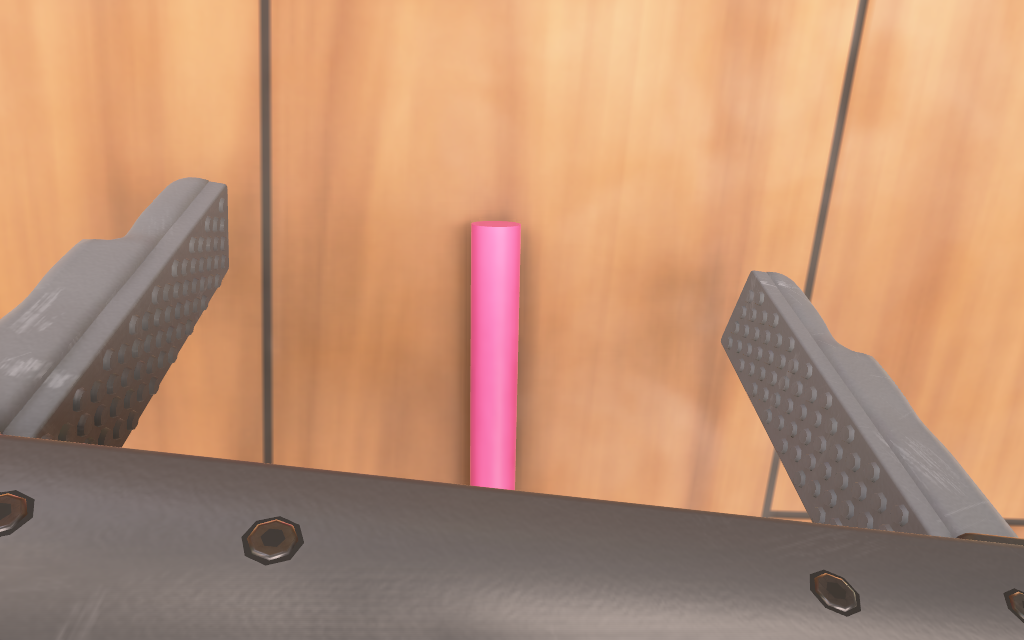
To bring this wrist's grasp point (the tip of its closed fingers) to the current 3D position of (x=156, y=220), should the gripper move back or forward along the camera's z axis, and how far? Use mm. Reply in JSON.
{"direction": "back", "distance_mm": 32}

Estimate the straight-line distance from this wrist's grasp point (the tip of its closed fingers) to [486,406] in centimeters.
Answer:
4.0

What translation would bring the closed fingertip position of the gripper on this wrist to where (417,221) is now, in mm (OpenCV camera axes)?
(-20, -13, 21)

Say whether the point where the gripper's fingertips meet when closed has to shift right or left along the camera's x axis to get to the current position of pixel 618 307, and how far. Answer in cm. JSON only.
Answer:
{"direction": "right", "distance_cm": 3.1}

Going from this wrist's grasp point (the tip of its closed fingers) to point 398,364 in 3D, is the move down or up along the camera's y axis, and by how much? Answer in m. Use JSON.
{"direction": "down", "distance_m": 0.023}

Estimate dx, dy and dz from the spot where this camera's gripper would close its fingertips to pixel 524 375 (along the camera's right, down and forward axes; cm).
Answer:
(0.7, 2.6, 3.4)

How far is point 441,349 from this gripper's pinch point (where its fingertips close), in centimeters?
3.8

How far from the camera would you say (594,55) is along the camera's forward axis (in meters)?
0.17

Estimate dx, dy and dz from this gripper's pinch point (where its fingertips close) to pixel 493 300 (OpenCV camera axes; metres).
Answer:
(-0.001, 0.006, 0.016)

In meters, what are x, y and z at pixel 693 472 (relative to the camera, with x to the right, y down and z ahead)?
(0.051, 0.043, 0.197)

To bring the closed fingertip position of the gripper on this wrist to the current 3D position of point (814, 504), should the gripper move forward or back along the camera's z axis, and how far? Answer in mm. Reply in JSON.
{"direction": "back", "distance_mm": 32}

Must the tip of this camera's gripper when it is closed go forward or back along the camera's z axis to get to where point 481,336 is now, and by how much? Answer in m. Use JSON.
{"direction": "forward", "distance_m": 0.019}

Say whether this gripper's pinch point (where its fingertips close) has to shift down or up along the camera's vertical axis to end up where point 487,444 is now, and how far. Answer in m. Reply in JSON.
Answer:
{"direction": "down", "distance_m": 0.043}

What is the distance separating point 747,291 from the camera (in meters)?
0.15

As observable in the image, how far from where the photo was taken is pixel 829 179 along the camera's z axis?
17.9cm

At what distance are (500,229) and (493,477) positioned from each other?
0.06 metres

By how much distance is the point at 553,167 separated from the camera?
17.3cm

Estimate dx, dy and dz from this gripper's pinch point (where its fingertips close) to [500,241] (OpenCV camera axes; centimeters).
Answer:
(0.1, -0.7, 1.2)
